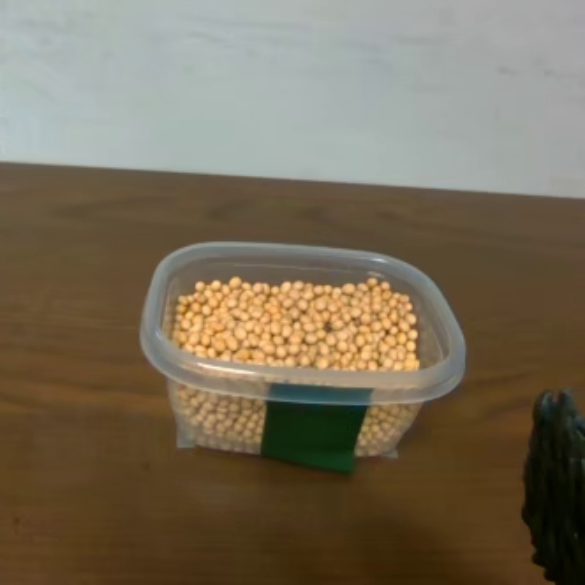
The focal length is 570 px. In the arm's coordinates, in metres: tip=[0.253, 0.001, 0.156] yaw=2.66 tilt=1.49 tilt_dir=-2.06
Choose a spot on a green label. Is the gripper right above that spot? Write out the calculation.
Green label: pixel (312, 434)
Spot straight below the gripper: below the picture
Gap right in the picture ~ 0.048 m
Gap up in the picture ~ 0.139 m
Picture right, in the arm's axes = (cos(yaw), sin(yaw)) = (cos(2.66), sin(2.66)) = (-0.886, 0.463)
Picture up, in the arm's axes = (-sin(yaw), cos(yaw)) = (-0.463, -0.886)
Move = gap right * picture right + gap up * picture up = 0.048 * (-0.886, 0.463) + 0.139 * (-0.463, -0.886) = (-0.107, -0.101) m
Goal = tip + move = (0.253, 0.001) + (-0.107, -0.101) = (0.146, -0.100) m
Distance to move = sqrt((-0.107)**2 + (-0.101)**2) = 0.147 m
Lined up (within 0.02 m)? 0.147 >= 0.02, so no
